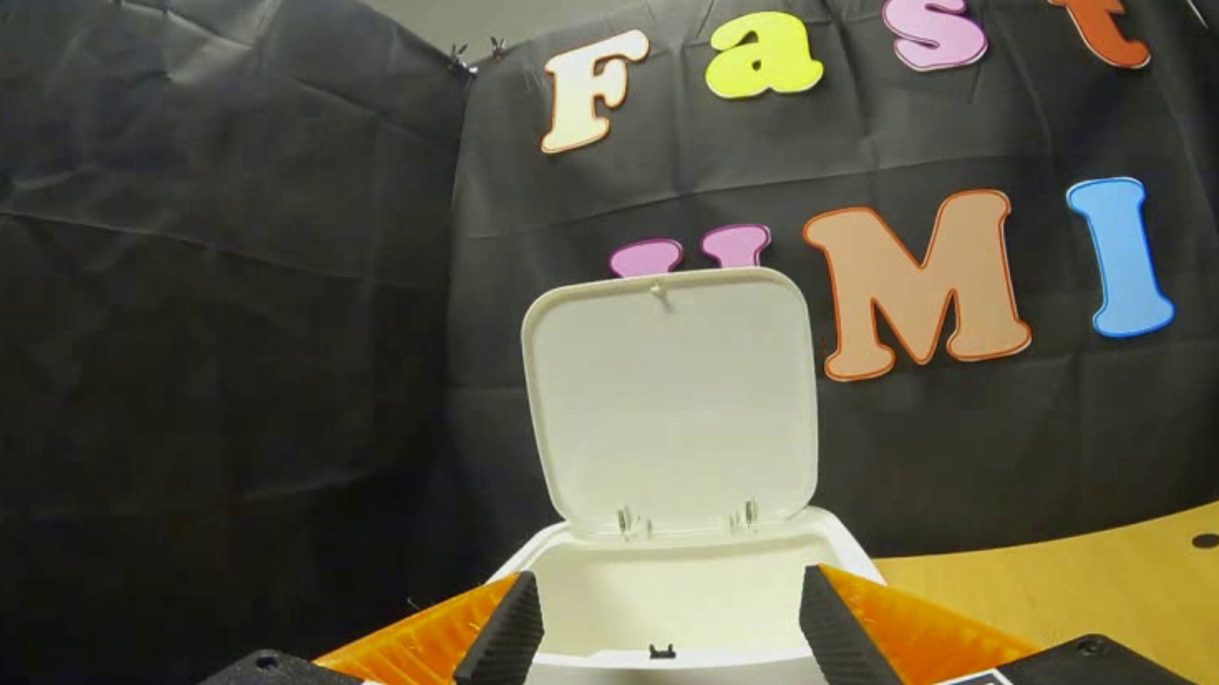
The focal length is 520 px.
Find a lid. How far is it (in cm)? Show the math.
Position in the image: (670, 355)
Opposite edges: (533, 422), (815, 392)
Span in pixels = sqrt((815 - 533)^2 + (422 - 392)^2) = 284 px
Physical span: about 19.4 cm
Distance from the camera = focal length * physical span / span in pixels = 520 * 19.4 / 284 = 35.5 cm
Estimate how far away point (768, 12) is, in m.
0.86
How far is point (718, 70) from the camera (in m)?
0.90
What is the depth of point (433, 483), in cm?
100.3
